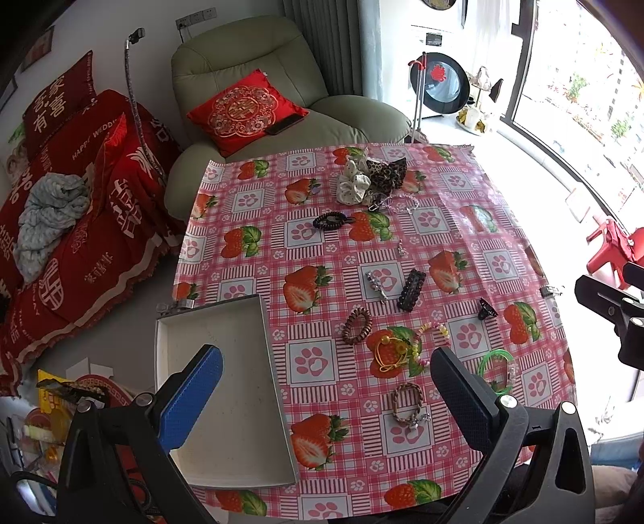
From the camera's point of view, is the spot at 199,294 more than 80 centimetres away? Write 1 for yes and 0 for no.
0
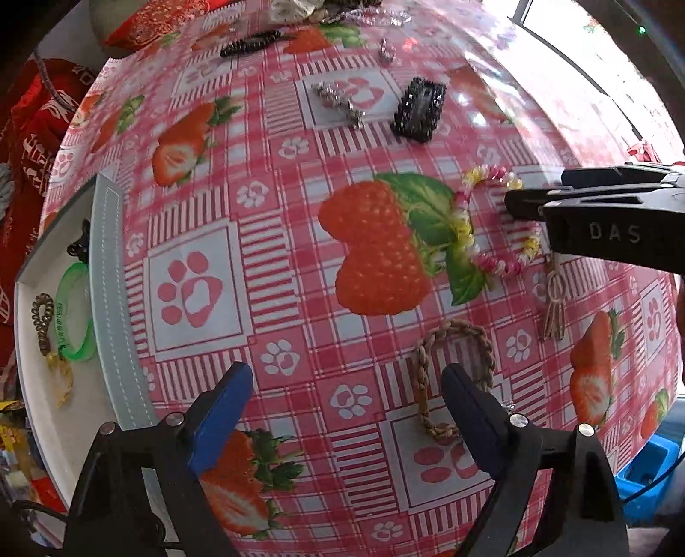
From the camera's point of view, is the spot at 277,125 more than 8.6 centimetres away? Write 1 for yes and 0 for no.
1
